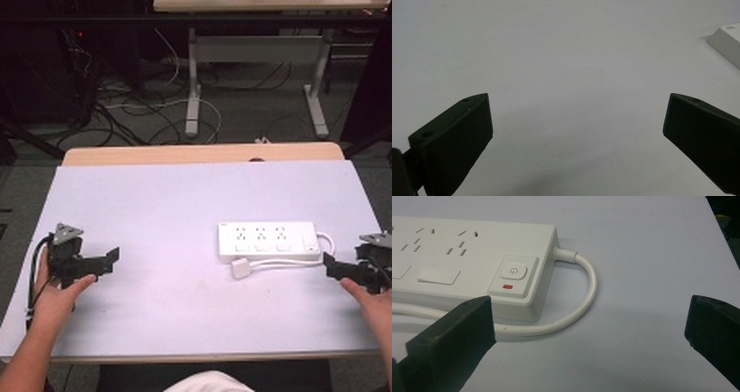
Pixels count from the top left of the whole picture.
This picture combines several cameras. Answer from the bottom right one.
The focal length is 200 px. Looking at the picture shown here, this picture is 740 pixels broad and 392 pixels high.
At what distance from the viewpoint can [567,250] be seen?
173 millimetres

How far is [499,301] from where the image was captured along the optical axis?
0.441 feet

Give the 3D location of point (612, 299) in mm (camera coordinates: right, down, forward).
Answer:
(37, 4, 156)

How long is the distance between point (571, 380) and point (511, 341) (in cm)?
4.9

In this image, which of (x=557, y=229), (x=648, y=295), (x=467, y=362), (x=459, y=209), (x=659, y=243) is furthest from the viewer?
(x=459, y=209)

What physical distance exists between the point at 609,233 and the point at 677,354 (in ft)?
0.422

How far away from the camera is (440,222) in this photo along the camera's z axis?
19.1 centimetres

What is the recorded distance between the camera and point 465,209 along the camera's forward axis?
0.243 metres

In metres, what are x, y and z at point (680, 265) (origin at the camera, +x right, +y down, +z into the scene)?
(0.101, -0.025, 0.170)

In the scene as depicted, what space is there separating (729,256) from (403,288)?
0.270 m

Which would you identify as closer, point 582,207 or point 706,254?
point 706,254

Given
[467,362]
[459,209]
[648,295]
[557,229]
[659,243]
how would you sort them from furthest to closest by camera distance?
1. [459,209]
2. [557,229]
3. [659,243]
4. [648,295]
5. [467,362]

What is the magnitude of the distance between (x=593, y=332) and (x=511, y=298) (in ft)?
0.204

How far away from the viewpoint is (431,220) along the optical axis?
0.194 m

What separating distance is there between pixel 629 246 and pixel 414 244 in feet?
0.640

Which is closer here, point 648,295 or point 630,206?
point 648,295

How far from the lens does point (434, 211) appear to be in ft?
0.808

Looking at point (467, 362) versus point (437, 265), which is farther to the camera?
point (437, 265)

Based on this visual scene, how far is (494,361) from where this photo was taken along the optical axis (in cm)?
13.5

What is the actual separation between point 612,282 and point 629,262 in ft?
0.094

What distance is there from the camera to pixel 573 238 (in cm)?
19.9

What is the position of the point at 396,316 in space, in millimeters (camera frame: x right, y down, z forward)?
(-137, 18, 162)

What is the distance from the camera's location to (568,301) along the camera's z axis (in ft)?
0.521
